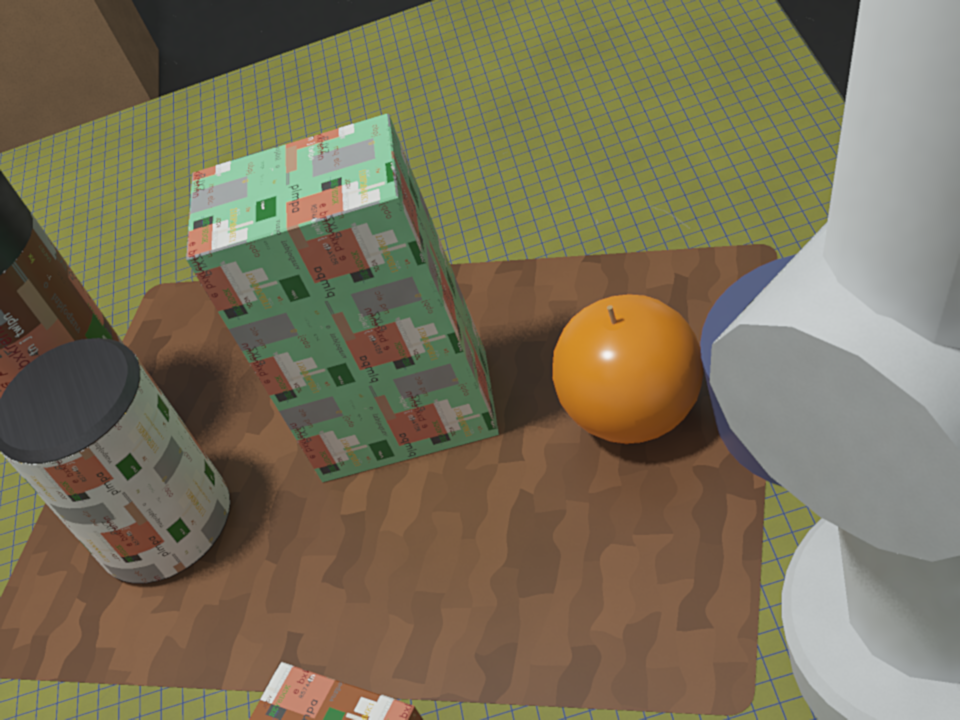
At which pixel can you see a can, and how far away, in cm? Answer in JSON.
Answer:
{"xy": [113, 460], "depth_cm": 57.8}

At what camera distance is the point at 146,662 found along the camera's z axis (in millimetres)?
612

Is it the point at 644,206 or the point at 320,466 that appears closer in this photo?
the point at 320,466

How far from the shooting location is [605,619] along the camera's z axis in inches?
22.04

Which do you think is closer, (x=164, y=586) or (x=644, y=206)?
(x=164, y=586)

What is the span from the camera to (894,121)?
282 mm

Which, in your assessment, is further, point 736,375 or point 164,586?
point 164,586

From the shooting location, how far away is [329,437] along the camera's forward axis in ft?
2.074

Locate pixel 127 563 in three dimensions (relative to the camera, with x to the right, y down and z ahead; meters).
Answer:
(-0.173, 0.100, 0.626)

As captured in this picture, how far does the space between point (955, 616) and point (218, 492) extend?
0.365 m

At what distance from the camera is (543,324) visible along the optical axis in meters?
0.689

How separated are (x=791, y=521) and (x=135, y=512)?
0.302 m

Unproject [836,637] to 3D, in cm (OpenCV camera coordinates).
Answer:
(13.6, 10.6, 48.8)

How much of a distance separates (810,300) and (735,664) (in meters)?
0.236

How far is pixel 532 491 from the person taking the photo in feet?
2.024

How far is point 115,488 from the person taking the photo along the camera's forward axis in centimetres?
58.7

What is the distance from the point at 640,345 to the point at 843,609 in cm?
14.8

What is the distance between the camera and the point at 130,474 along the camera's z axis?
1.929 feet
